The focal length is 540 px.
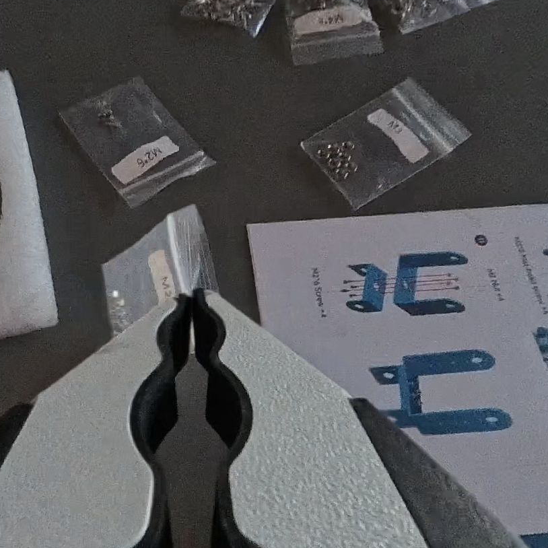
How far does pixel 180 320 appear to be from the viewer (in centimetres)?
12.2

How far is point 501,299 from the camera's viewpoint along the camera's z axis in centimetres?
22.5

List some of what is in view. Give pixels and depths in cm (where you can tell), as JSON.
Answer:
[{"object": "small clear bag", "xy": [158, 269]}, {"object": "instruction sheet", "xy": [532, 433], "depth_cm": 19.5}]

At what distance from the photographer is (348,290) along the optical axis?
218 mm

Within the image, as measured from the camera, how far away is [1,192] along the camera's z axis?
20.4 centimetres

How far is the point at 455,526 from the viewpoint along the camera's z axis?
0.073 meters

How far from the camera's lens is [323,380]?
0.101 metres
